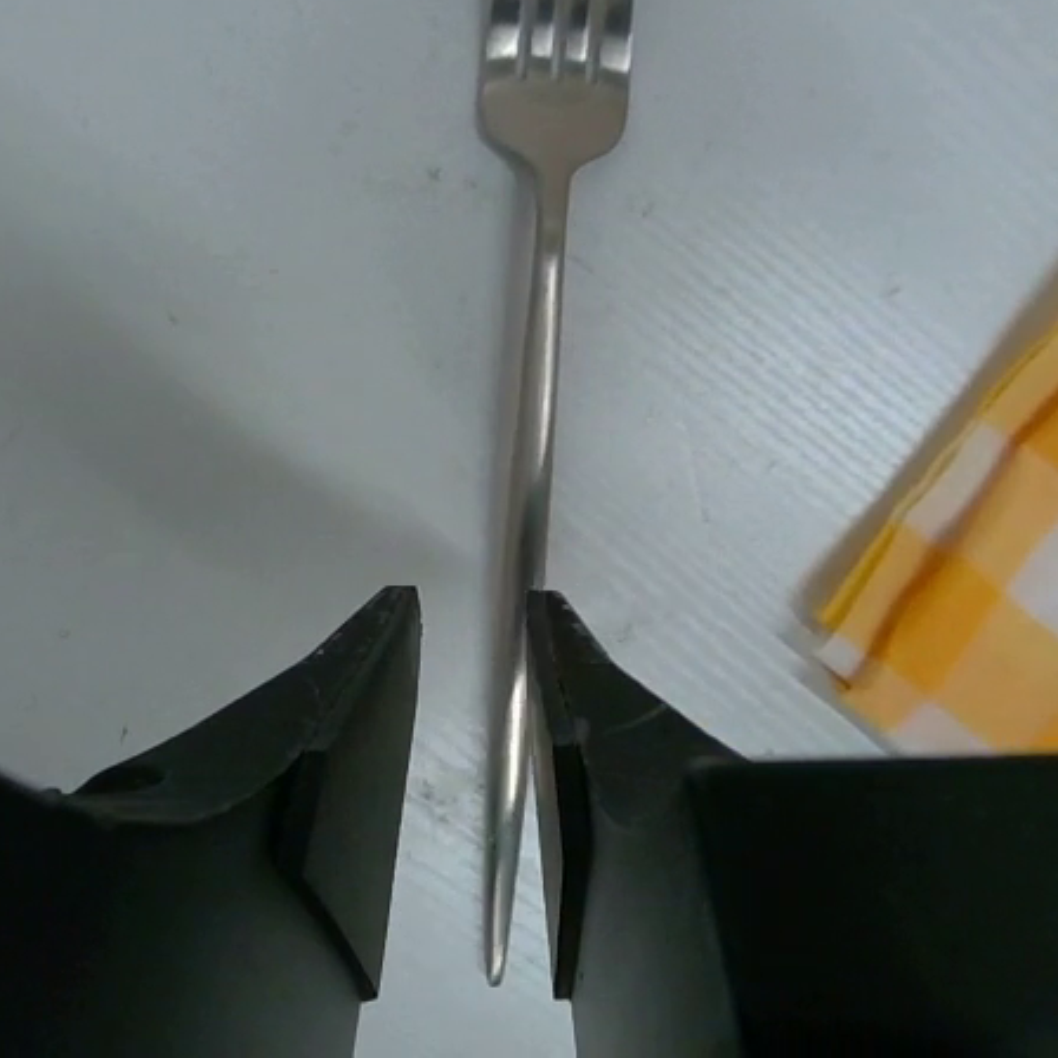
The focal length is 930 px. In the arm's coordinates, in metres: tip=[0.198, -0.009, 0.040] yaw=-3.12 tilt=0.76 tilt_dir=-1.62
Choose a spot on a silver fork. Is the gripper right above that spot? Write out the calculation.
Silver fork: pixel (539, 279)
Where the gripper would land: (479, 566)
Offset right in the picture: about 0.011 m
Offset up in the picture: about 0.055 m
Picture right, in the arm's axes = (cos(yaw), sin(yaw)) = (cos(-3.12), sin(-3.12)) = (-1.000, -0.022)
Picture up, in the arm's axes = (-sin(yaw), cos(yaw)) = (0.022, -1.000)
Move = offset right * picture right + offset up * picture up = 0.011 * (-1.000, -0.022) + 0.055 * (0.022, -1.000) = (-0.010, -0.055) m
New position = tip + move = (0.198, -0.009) + (-0.010, -0.055) = (0.188, -0.064) m
Distance to move = sqrt((-0.010)^2 + (-0.055)^2) = 0.056 m
Lined up (within 0.02 m)? 0.056 >= 0.02, so no
